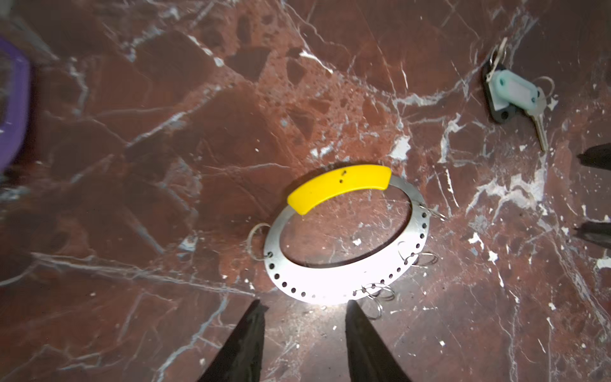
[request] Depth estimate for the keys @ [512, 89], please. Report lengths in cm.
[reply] 17.9 cm.
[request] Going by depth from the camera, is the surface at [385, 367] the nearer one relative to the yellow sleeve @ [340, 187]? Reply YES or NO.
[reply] YES.
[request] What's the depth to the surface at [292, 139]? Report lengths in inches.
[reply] 6.3 in.
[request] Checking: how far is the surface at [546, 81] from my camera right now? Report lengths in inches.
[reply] 7.6 in.
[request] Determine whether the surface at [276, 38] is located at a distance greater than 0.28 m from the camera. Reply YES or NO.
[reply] NO.
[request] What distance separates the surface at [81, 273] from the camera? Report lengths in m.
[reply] 0.139 m.
